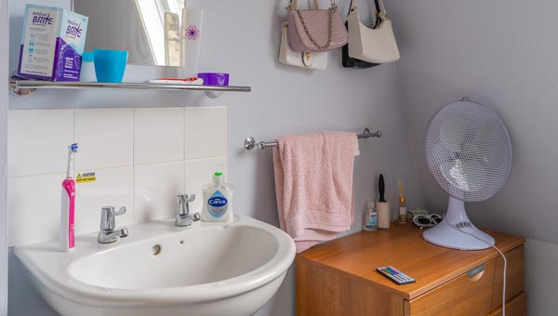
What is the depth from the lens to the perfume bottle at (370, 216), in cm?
203.3
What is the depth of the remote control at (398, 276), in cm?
152.2
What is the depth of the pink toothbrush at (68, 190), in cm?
113.7
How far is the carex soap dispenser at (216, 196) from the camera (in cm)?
141.6
